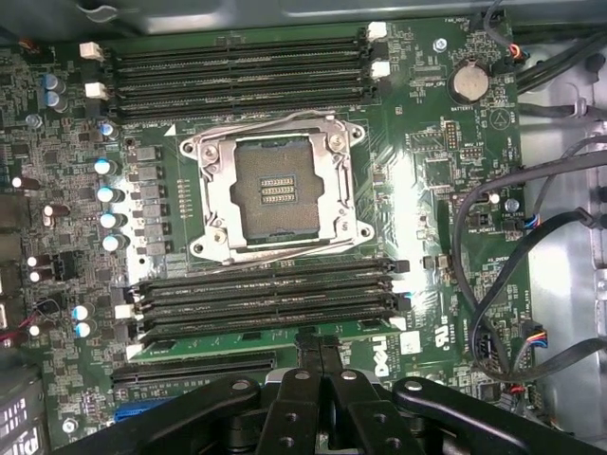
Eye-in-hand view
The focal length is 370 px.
Between the spot at pixel (x=579, y=379) and the spot at pixel (x=486, y=26), the one closer to the camera is the spot at pixel (x=486, y=26).
Measured point to point, the spot at pixel (x=87, y=155) and the spot at pixel (x=486, y=26) are 230 mm apart.
Relative to the camera, the spot at pixel (x=87, y=155) sits at a depth of 205 mm.
Along the camera's viewing axis, the spot at pixel (x=105, y=246) is 200 mm out.
The distance from the camera to the spot at pixel (x=311, y=164) is 208 mm.
